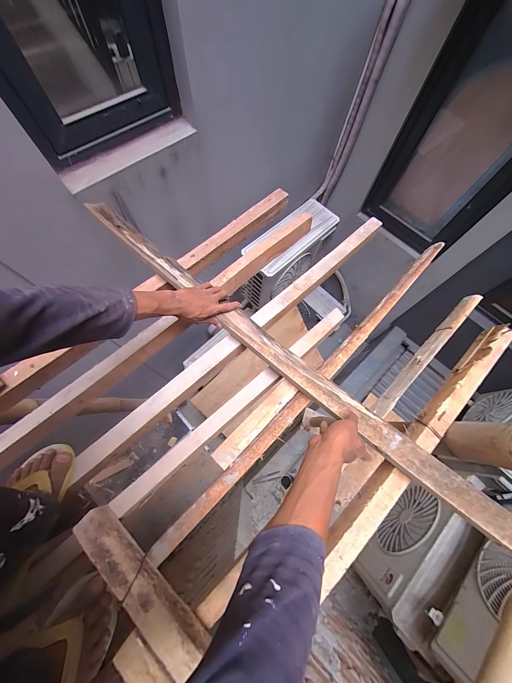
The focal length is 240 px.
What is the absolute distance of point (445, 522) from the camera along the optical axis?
1.140m

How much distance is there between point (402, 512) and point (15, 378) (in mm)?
1875

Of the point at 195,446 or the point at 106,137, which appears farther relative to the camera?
the point at 106,137

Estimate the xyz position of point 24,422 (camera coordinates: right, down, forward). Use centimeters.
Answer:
(-46.5, 16.3, 48.3)

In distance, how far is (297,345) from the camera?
1.891ft

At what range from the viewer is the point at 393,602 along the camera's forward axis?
1.060 meters

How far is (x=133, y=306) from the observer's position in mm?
386

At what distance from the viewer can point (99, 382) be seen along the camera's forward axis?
0.522 metres

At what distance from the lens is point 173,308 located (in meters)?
0.456

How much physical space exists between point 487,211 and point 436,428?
1.537m

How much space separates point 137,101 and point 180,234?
0.514m

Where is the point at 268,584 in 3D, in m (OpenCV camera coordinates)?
(0.011, 0.214, 0.212)

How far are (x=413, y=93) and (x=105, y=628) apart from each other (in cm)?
224.1

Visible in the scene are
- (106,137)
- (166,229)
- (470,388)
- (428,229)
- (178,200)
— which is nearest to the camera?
(470,388)

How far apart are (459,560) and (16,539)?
5.119 feet

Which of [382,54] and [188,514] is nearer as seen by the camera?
[188,514]

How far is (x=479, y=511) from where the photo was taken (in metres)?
0.403

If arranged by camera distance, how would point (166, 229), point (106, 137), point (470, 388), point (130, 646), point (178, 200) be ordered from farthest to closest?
point (166, 229) → point (178, 200) → point (106, 137) → point (470, 388) → point (130, 646)

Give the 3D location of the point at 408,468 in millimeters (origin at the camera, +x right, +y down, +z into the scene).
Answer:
(271, 225, 428)

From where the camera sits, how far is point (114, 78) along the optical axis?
4.086 feet

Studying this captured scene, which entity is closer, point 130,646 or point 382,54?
point 130,646

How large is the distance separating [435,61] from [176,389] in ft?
6.347

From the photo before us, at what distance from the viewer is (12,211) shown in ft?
2.146
